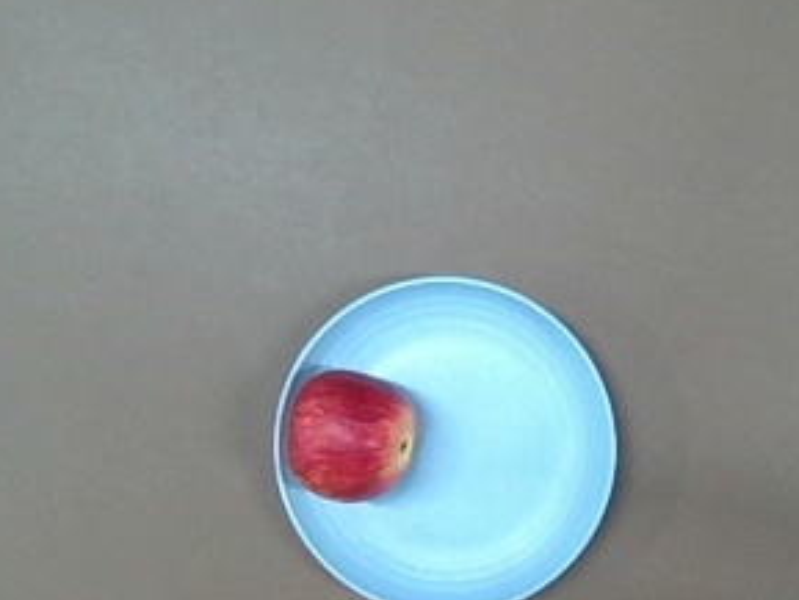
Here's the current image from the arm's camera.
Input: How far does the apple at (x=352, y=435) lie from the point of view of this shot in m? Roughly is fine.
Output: From the lens, the apple at (x=352, y=435) is about 0.57 m away.
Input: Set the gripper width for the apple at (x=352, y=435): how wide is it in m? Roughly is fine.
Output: To fit around the apple at (x=352, y=435), the fingers should spread 0.07 m.
